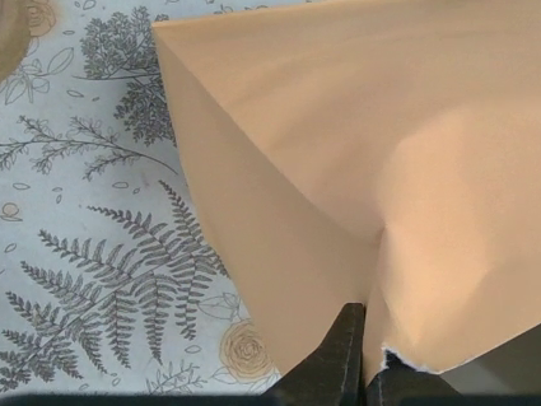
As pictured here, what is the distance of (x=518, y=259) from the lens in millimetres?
121

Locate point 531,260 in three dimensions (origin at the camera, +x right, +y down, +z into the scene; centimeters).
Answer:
(6.1, 1.3, 12.0)

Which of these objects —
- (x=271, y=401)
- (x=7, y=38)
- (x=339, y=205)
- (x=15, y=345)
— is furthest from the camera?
(x=15, y=345)

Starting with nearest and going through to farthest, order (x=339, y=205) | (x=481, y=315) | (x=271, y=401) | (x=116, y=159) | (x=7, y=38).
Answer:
(x=271, y=401), (x=481, y=315), (x=339, y=205), (x=7, y=38), (x=116, y=159)

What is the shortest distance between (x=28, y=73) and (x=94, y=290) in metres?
0.131

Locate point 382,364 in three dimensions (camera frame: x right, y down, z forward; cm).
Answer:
(2.0, 2.9, 9.4)

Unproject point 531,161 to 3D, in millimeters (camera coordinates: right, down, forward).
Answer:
(73, -12, 144)

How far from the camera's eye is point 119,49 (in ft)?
1.202

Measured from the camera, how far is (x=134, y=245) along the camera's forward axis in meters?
0.351

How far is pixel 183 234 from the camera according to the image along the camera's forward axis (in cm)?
35.8

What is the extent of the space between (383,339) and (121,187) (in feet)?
0.891

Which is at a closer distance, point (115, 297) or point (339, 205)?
point (339, 205)

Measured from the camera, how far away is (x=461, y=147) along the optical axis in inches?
6.02

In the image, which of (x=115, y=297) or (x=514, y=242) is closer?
(x=514, y=242)

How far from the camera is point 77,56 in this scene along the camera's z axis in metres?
0.360

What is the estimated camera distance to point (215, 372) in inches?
13.77

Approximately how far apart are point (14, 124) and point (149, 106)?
0.074m

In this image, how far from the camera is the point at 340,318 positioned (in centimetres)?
12.5

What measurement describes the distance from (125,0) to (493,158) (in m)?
0.293

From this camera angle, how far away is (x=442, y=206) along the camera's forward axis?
137 mm

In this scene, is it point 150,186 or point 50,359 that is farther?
point 150,186

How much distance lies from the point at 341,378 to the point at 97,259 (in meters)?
0.278

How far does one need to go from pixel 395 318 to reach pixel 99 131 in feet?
0.924
